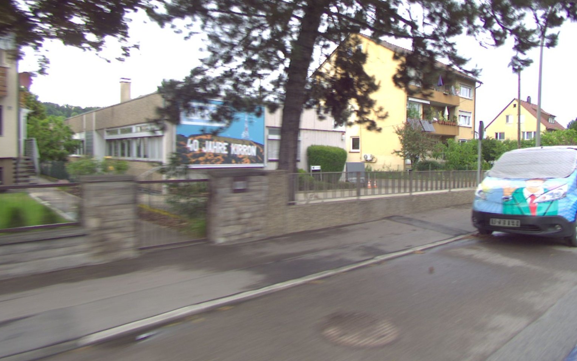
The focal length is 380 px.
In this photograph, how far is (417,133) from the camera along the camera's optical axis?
2665 centimetres

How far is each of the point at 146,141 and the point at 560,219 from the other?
55.7 feet

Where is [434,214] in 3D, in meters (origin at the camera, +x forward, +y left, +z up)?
(9.72, -3.75, -0.83)

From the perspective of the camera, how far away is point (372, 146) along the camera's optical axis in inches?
1256

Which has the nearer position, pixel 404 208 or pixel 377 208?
pixel 377 208

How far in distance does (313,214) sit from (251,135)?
41.7 ft

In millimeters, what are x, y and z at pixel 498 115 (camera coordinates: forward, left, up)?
(63808, -35855, 10747)

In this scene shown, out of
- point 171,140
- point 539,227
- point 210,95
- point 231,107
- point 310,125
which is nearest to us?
point 539,227

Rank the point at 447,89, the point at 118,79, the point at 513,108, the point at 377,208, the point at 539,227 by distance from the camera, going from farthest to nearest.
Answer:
the point at 513,108 → the point at 447,89 → the point at 118,79 → the point at 377,208 → the point at 539,227

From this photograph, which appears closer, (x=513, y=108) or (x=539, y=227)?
(x=539, y=227)

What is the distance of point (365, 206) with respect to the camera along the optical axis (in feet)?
28.3

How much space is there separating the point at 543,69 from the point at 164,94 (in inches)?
616

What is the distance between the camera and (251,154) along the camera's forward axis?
19.7 meters

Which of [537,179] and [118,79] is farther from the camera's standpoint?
[118,79]

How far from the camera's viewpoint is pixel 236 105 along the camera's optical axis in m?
10.6

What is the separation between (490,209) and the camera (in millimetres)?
7073

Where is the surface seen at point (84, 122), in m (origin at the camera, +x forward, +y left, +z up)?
(27.74, 15.16, 4.12)

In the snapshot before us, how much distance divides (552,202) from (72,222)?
296 inches

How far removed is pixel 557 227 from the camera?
645cm

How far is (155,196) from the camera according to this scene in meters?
10.3

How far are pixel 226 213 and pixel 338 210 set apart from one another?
8.98ft

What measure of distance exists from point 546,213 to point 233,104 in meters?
7.85

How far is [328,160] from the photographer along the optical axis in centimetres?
2169
